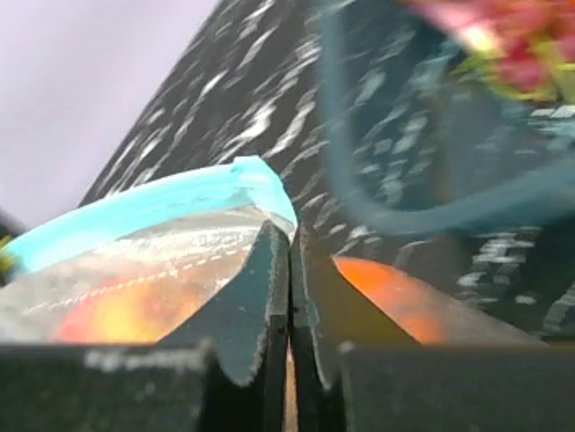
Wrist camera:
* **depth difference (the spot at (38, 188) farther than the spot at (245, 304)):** 72 centimeters
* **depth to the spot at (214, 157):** 62 centimeters
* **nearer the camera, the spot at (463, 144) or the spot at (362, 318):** the spot at (362, 318)
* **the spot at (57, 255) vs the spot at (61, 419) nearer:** the spot at (61, 419)
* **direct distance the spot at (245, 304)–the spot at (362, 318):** 2 centimeters
